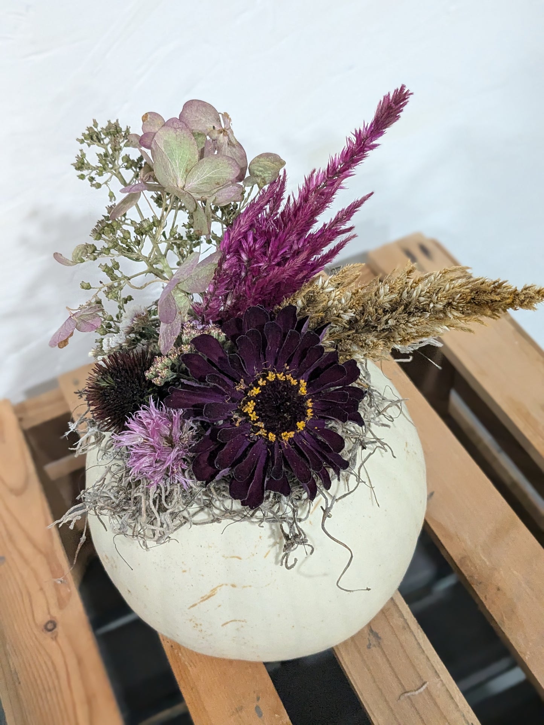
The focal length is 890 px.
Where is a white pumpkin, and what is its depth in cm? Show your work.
Position in the image: (252, 581)
Opposite edges: (136, 613), (424, 514)
Span in the image = sqrt((424 - 136)^2 + (613 - 514)^2) = 305 px
Physical span: about 14.0 cm
Distance = focal length * physical span / span in the image = 890 * 14.0 / 305 = 40.9 cm
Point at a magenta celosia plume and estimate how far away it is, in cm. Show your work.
Position in the image: (291, 231)
Opposite edges: (208, 320), (408, 92)
Span in the image = sqrt((408 - 208)^2 + (320 - 92)^2) = 303 px
Physical span: about 12.5 cm
Distance = focal length * physical span / span in the image = 890 * 12.5 / 303 = 36.7 cm
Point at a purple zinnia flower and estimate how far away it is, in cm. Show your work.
Position in the image: (268, 405)
Opposite edges: (255, 307), (280, 492)
Span in the image = sqrt((280 - 255)^2 + (492 - 307)^2) = 187 px
Physical span: about 7.8 cm
Distance = focal length * physical span / span in the image = 890 * 7.8 / 187 = 37.1 cm
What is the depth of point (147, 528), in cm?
39.4
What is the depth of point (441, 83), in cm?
59.3
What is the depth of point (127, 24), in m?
0.462
